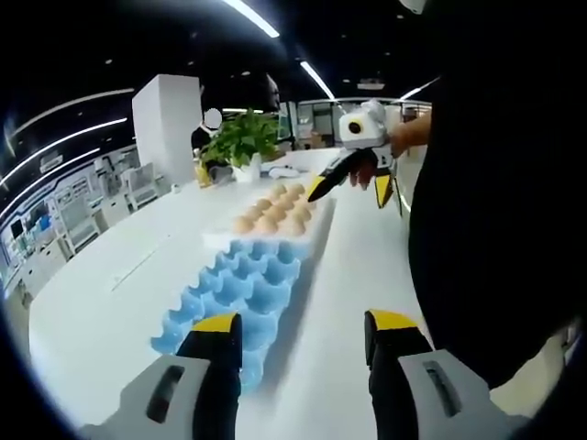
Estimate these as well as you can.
Between the point at column 370, row 118 and the point at column 307, row 118, the greater distance from the camera belongs to the point at column 307, row 118.
From where the picture was taken, the point at column 329, row 80 is about 3.87 m away.
The camera's distance to the point at column 248, row 126 comes out to 0.75 m.
